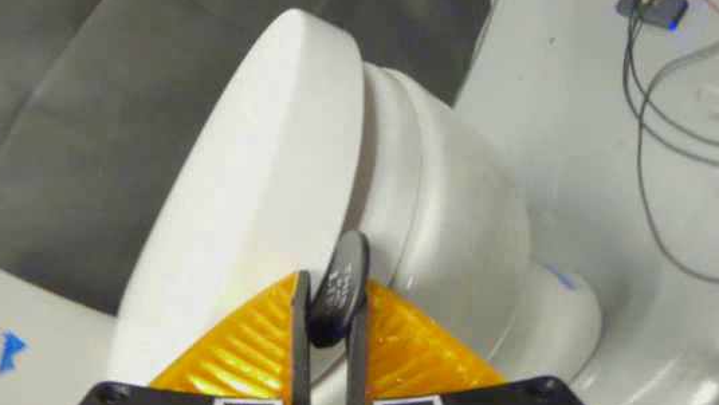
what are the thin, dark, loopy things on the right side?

black cables

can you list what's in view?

gripper with orange fingers, small dark oval piece, big white rounded object, cables, blue tape, grey surface, dark backdrop

Tell me by how much the spot at (x=77, y=290) is farther from the camera than the spot at (x=106, y=11). Answer in a sentence.

It's 3.4 in farther away.

So how far away from us is the spot at (x=140, y=223) in this picture? Tell me briefly.

About 26.8 in from the camera.

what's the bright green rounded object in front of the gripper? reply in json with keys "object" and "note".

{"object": "large rounded object with a wide flat disc-like part", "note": "it's white, not bright green"}

So how far away from us is the spot at (x=82, y=110) in this picture? Tell me briefly.

Around 23.2 in.

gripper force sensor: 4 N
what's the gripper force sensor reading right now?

the gripper force sensor reads 4 N.

